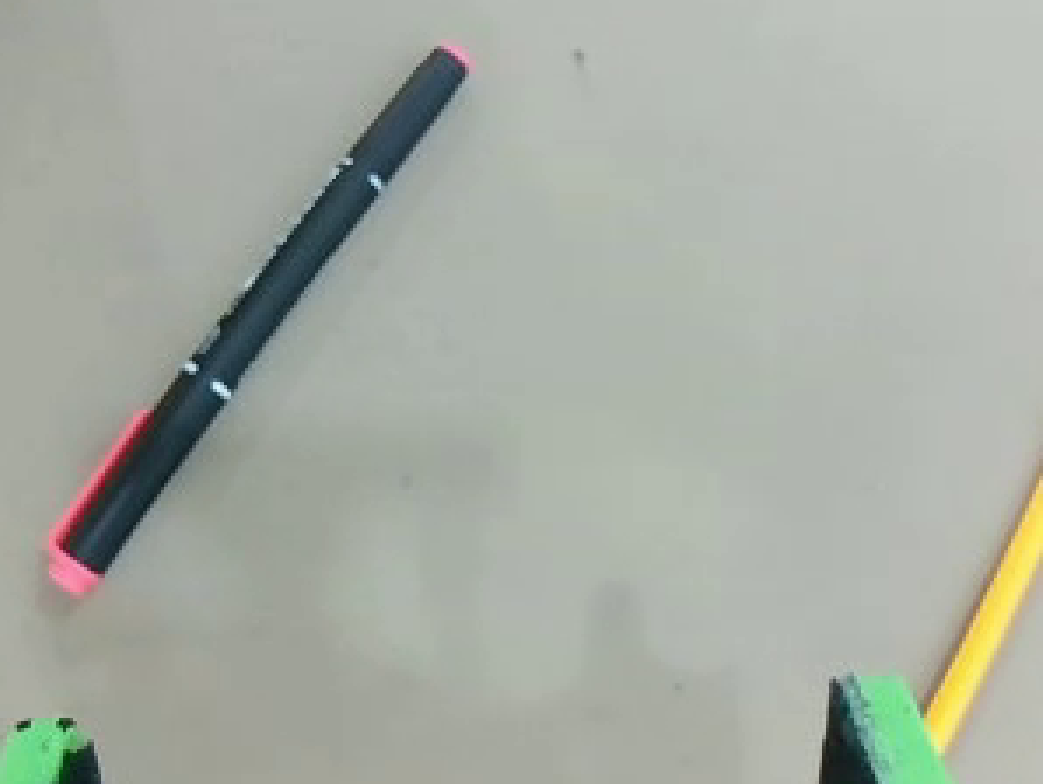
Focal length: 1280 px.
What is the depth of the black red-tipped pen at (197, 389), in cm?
25.1
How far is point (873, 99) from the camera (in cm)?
27.0
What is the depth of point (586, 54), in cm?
26.2
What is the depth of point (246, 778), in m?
0.24
